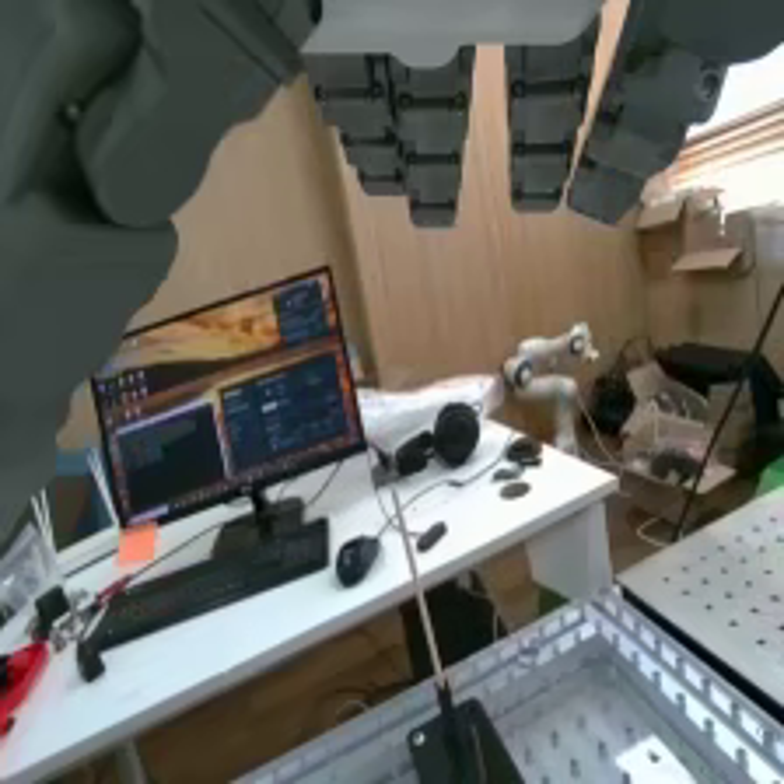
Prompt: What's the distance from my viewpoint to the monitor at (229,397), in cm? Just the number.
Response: 104.3

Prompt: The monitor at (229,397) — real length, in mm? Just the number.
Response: 539

